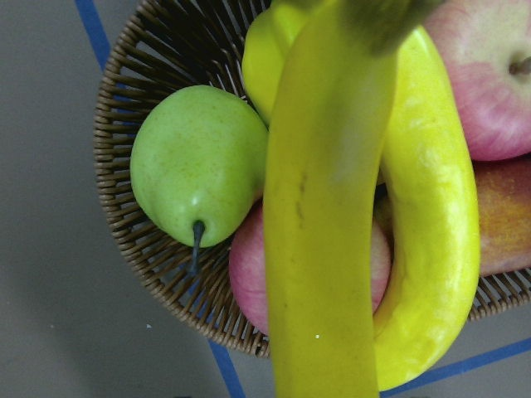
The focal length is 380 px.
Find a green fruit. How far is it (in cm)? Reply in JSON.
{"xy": [197, 155], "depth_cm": 15.6}
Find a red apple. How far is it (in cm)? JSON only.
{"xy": [482, 36], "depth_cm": 15.9}
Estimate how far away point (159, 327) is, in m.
0.26
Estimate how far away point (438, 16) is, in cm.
16.6
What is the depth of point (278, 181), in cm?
13.3
